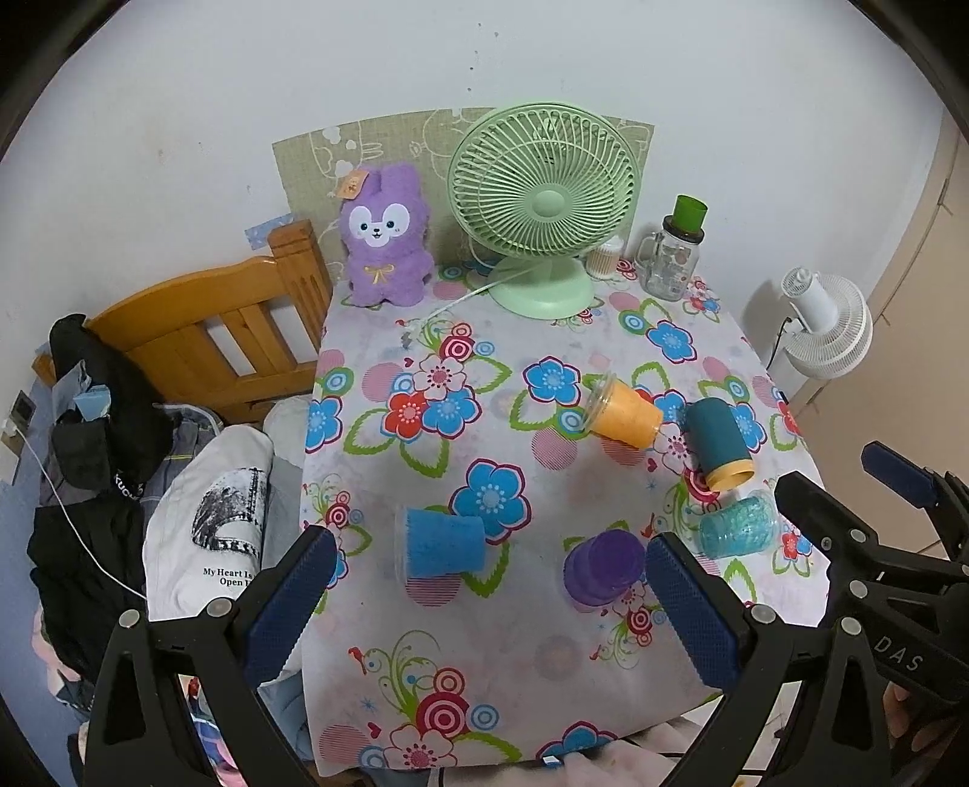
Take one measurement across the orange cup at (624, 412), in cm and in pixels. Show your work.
True size ≈ 5.8 cm
Edges: (614, 439), (633, 390)
Size in the image = √((633 - 614)² + (439 - 390)²) = 53 px
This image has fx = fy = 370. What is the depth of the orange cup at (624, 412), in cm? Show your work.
Depth = focal length · true size / size in the image = 370 · 5.8 / 53 = 40.5 cm
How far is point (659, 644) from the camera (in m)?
0.302
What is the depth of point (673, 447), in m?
0.425
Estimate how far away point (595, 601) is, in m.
0.309
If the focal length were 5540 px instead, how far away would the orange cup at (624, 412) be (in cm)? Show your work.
Depth = focal length · true size / size in the image = 5540 · 5.8 / 53 = 606.3 cm
